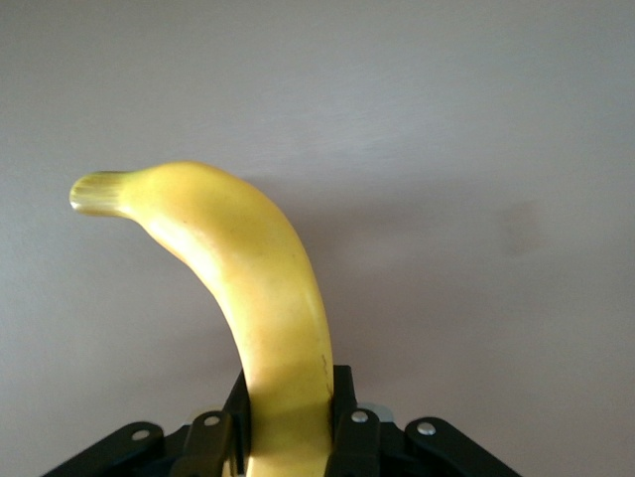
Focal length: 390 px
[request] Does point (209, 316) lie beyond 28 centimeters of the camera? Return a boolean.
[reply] false
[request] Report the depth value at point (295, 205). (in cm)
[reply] about 21.6 centimeters
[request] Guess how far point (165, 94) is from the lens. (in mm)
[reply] about 207 millimeters
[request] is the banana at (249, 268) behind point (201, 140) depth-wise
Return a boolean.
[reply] false
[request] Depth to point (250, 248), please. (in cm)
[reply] about 12.4 centimeters
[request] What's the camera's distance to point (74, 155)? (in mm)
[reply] about 212 millimeters
